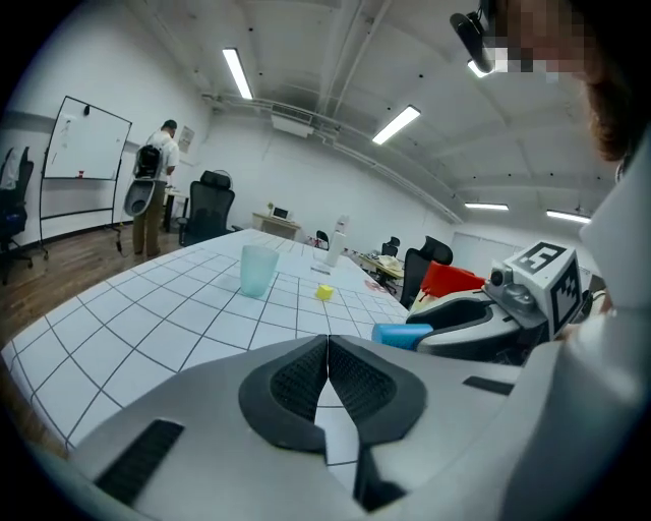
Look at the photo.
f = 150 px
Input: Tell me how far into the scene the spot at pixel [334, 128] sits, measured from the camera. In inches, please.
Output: Around 102.8in.
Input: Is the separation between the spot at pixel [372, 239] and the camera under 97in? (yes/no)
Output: no
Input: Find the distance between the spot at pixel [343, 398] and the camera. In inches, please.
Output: That's 3.0in.
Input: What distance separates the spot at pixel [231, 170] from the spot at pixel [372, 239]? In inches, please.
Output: Looks like 168.1in.
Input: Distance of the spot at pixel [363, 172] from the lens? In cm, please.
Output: It's about 383.9cm away.
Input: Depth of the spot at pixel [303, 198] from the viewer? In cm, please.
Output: The camera is 375.4cm from the spot at pixel [303, 198].
